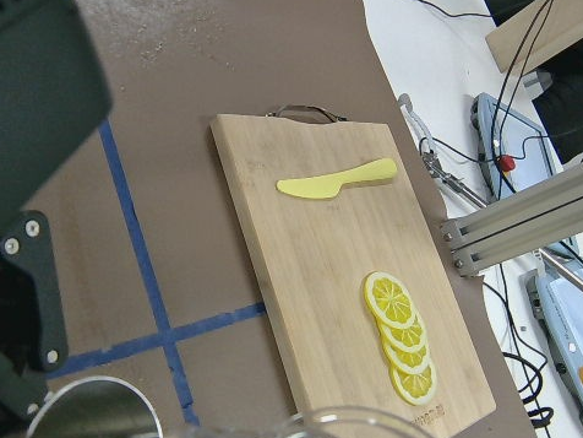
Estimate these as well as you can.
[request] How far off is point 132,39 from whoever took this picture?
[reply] 48.8 centimeters
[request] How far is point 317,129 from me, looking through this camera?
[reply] 56.6 centimeters
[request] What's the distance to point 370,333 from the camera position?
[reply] 50.3 centimeters
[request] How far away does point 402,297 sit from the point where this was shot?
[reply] 53.5 centimeters
